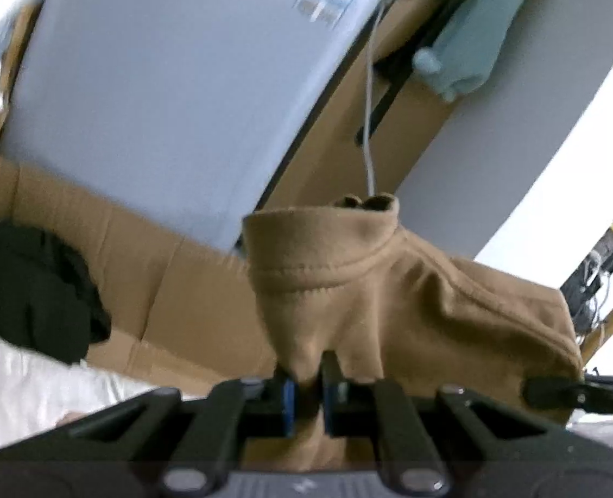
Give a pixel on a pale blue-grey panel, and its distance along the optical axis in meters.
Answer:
(198, 62), 0.498 meters

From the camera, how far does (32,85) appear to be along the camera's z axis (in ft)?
1.565

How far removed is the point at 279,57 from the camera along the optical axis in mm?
510

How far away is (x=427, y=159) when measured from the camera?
0.836 m

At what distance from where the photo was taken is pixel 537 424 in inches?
2.67

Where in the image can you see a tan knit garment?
(395, 296)

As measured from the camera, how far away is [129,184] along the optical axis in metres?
0.573

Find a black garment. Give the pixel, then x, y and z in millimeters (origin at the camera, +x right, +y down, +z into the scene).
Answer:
(15, 284), at (-418, 47, 459)

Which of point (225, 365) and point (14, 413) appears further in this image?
point (225, 365)

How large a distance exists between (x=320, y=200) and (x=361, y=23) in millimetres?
447

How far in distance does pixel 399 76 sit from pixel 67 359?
77.7 centimetres

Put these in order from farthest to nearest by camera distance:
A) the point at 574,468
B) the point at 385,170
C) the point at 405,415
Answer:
the point at 385,170 → the point at 405,415 → the point at 574,468

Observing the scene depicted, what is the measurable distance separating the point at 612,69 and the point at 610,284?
2.001 meters

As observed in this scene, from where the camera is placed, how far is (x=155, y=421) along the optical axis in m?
0.075

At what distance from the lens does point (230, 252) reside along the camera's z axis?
25.54 inches

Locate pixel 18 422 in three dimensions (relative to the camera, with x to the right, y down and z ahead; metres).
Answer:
(-0.376, 0.222, 0.381)

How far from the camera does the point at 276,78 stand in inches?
20.65

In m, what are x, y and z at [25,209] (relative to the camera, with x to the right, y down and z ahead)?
(-0.460, -0.069, 0.534)

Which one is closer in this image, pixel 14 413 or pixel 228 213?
pixel 14 413

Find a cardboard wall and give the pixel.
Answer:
(176,284)

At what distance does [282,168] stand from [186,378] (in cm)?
48.7
